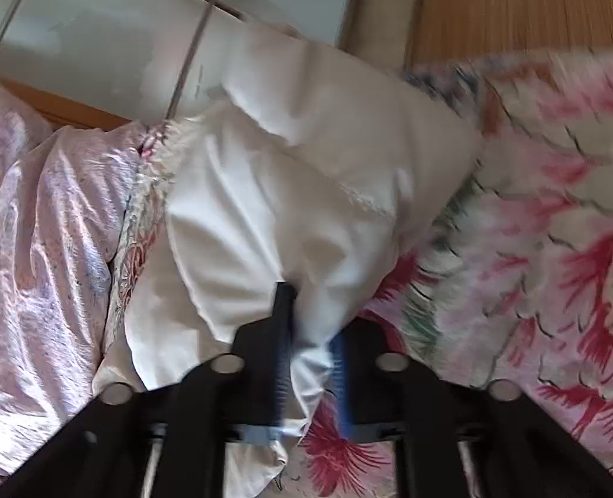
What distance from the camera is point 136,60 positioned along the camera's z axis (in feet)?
2.446

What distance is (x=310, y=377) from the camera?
0.105 metres

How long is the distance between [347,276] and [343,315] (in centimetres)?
1.1

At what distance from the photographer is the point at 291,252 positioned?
0.352 ft

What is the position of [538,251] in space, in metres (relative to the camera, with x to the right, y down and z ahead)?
(0.067, 0.003, 0.091)

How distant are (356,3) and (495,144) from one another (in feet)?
4.326

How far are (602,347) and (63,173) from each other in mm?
405

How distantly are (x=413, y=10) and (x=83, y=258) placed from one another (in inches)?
43.92

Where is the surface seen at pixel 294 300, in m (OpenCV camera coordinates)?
(-0.003, 0.015, 0.107)

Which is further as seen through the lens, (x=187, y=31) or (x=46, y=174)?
(x=187, y=31)

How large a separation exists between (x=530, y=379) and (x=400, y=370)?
1.73 inches

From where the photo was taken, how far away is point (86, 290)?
1.054 feet

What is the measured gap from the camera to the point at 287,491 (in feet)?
0.400

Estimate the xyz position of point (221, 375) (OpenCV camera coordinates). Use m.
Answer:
(-0.019, 0.029, 0.077)

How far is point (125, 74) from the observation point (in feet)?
2.426

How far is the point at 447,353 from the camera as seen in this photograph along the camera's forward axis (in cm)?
10.8

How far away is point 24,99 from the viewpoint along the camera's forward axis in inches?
12.64

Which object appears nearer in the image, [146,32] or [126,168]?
[126,168]

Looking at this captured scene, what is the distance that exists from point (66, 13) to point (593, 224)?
973 mm

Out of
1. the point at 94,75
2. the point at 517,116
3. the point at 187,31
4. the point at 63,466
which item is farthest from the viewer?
the point at 187,31

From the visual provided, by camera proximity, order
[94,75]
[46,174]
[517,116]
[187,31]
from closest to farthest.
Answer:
1. [517,116]
2. [46,174]
3. [94,75]
4. [187,31]

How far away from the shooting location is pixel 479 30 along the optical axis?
0.759 meters

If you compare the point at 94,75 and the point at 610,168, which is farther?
the point at 94,75
